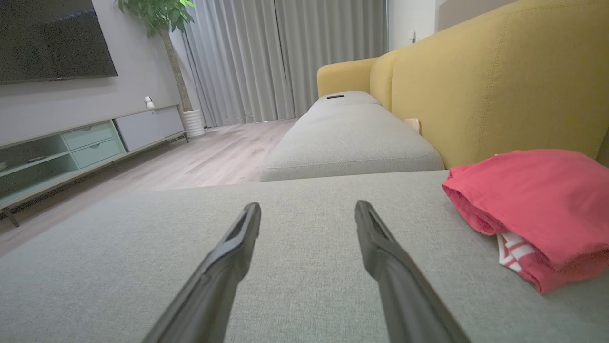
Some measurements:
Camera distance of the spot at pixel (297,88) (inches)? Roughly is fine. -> Around 145 in.
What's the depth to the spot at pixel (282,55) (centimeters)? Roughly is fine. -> Around 349 cm.
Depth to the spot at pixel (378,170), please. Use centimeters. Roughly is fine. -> Around 65 cm.
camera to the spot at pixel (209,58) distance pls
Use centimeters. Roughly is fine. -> Around 365 cm.
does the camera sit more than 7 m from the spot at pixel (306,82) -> Nope.
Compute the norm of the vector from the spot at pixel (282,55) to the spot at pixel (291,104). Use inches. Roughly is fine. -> Around 28 in.
